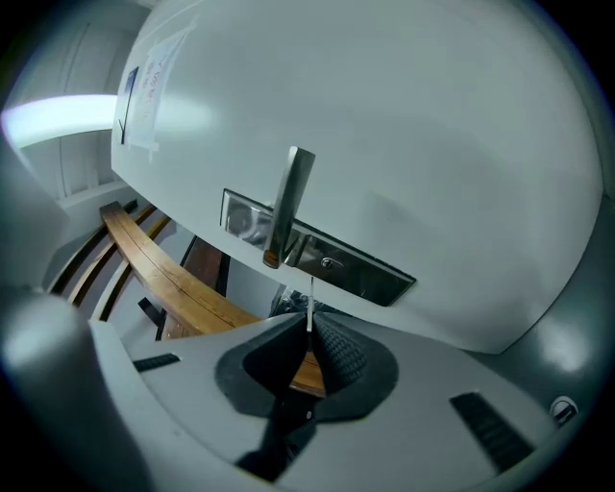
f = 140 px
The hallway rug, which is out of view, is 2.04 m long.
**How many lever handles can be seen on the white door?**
There is one lever handle on the white door.

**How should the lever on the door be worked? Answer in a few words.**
Press down gently near its free end.

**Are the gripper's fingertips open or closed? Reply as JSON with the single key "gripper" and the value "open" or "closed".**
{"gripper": "closed"}

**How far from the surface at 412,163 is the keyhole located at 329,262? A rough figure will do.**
roughly 7 inches

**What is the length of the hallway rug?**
The hallway rug is 2.04 m long.

